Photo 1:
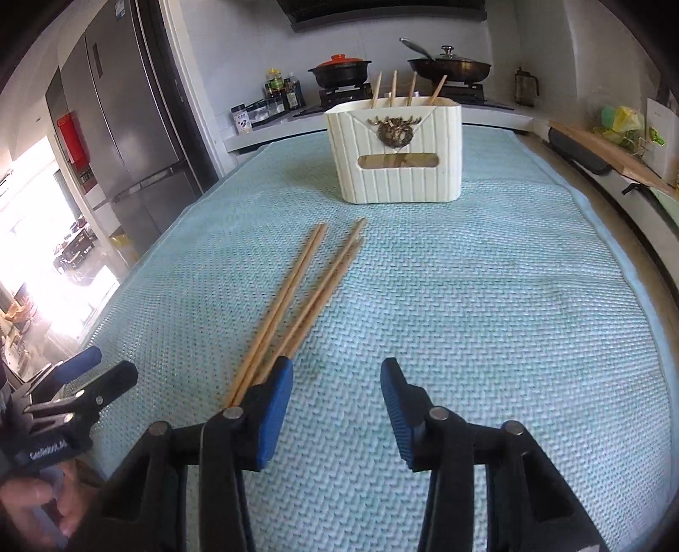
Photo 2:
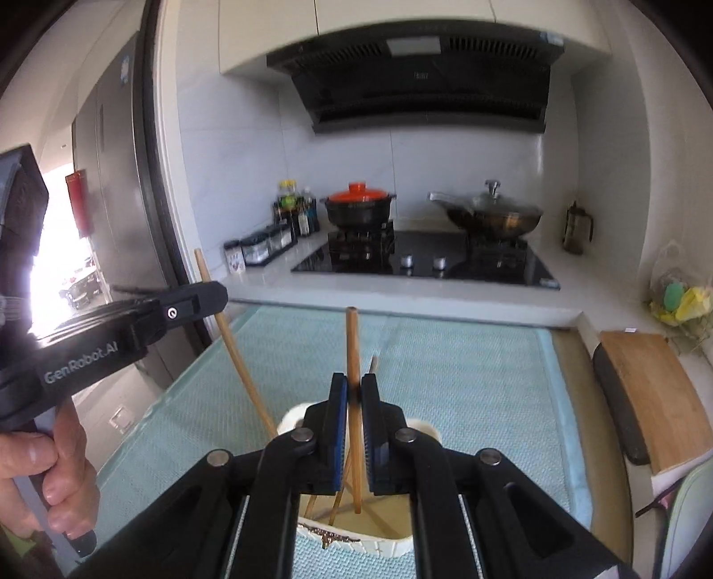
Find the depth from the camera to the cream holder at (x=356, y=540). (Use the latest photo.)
about 165 millimeters
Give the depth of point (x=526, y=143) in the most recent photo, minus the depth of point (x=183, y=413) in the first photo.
578 millimeters
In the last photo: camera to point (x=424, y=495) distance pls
about 55 millimeters
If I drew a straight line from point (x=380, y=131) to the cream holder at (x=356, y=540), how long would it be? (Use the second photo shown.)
about 1177 millimeters
